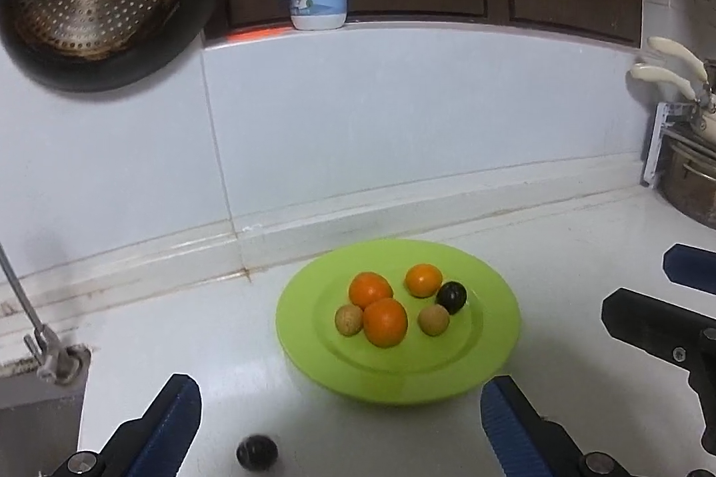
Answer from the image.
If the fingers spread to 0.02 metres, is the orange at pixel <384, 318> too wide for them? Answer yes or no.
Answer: Yes.
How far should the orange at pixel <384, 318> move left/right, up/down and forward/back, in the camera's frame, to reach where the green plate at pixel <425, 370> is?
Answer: 0.032 metres right; 0.041 metres down; 0.008 metres back.
